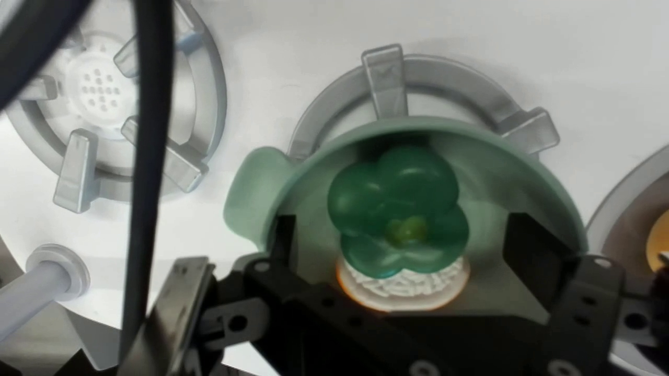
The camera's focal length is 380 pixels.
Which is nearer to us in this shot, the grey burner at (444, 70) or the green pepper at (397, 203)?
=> green pepper
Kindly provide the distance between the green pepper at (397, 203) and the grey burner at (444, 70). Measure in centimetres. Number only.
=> 8.2
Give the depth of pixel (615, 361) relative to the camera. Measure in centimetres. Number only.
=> 23.1
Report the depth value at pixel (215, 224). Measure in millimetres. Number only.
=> 239
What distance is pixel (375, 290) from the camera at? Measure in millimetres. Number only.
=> 161
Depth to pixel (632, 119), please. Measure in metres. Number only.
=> 0.187
